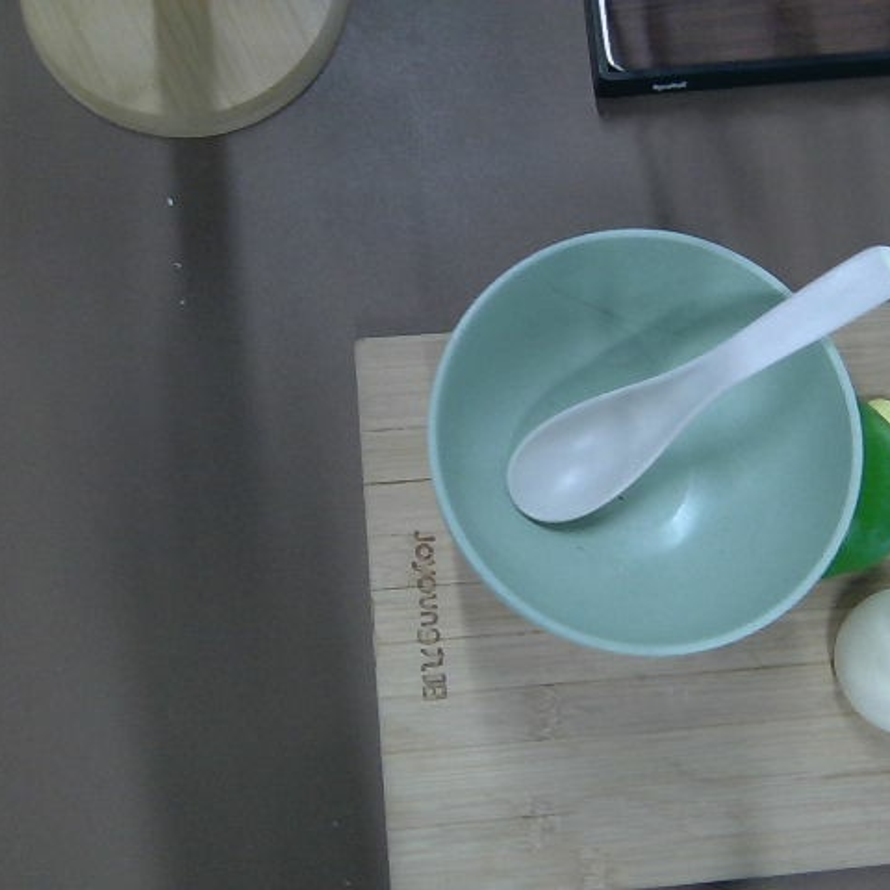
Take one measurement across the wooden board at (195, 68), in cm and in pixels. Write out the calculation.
True size: about 12.2 cm
Edge pixels: (47, 68), (321, 68)
Size in pixels = 321 - 47 = 274 px
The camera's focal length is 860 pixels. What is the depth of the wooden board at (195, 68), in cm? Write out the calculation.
Depth = focal length * true size / size in pixels = 860 * 12.2 / 274 = 38.3 cm
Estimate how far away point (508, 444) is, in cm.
31.1
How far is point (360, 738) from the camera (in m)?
0.364
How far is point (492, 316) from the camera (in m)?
0.279
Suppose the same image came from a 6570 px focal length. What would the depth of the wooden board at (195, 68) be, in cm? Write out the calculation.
Depth = focal length * true size / size in pixels = 6570 * 12.2 / 274 = 292.5 cm
